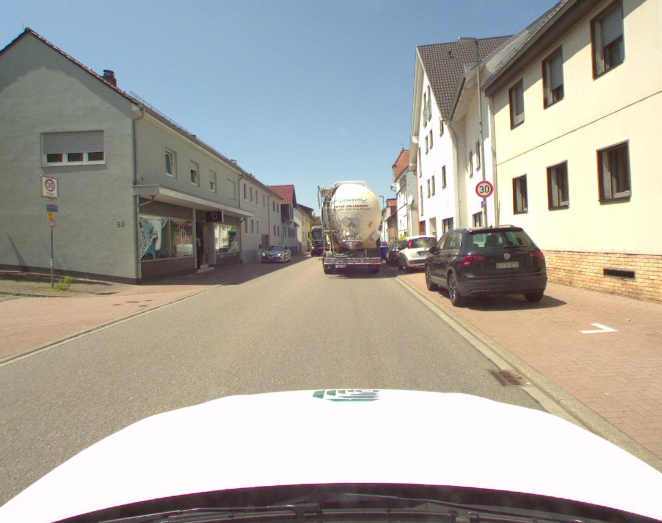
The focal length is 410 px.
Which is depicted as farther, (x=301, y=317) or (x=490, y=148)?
(x=490, y=148)

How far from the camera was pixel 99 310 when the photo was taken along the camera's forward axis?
9872 mm

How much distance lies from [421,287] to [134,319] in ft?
24.8

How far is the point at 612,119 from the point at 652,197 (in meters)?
1.91

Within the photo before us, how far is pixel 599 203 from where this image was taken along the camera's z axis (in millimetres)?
8752

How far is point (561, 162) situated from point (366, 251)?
8.01 m

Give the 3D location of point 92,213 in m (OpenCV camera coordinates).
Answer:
(-8.90, -1.82, 15.50)

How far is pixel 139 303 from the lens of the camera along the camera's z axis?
1095 cm

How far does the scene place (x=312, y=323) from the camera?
7.59m

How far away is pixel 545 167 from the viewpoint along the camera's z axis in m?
10.8

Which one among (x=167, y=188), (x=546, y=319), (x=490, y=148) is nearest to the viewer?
(x=546, y=319)

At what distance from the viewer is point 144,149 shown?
1630cm

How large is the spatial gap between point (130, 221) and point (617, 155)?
15.3m

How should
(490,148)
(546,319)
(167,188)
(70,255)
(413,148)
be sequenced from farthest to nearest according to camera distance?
(413,148) → (167,188) → (70,255) → (490,148) → (546,319)

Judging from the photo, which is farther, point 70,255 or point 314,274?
point 314,274

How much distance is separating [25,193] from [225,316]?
1219 centimetres

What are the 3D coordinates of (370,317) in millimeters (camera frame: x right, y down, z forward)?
(765, 1037, 7798)

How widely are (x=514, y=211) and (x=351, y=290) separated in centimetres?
572

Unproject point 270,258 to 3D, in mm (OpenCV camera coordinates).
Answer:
(-4576, -261, 31927)

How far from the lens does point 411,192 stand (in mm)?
37402

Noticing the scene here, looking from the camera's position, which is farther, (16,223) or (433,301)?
(16,223)

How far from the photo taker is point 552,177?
35.3 feet

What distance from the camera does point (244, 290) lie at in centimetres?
1343
